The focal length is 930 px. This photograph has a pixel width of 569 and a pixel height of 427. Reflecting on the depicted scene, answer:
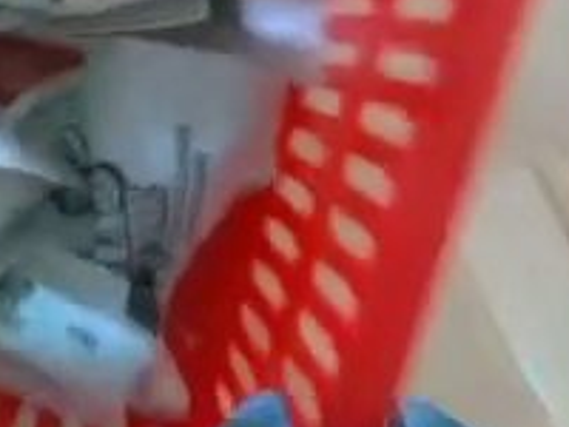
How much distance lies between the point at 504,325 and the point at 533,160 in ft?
0.094

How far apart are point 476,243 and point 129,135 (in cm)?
6.3

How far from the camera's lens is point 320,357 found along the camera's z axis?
4.64 inches

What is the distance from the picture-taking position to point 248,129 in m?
0.130

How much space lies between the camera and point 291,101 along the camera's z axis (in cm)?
13.5

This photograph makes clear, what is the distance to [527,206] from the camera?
0.157m

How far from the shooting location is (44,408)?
0.459 feet

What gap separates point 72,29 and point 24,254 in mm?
32

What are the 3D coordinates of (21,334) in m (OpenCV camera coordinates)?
(-0.037, 0.017, 0.129)

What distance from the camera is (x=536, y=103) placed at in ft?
0.508

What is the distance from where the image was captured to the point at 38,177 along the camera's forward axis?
0.419 feet

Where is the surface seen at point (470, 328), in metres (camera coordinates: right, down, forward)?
(0.032, 0.020, 0.160)

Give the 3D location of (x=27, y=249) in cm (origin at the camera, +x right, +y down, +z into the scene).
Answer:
(-3.7, 0.5, 13.0)

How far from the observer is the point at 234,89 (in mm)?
129

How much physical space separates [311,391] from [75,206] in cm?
4.2

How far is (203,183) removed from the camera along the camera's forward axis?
130mm
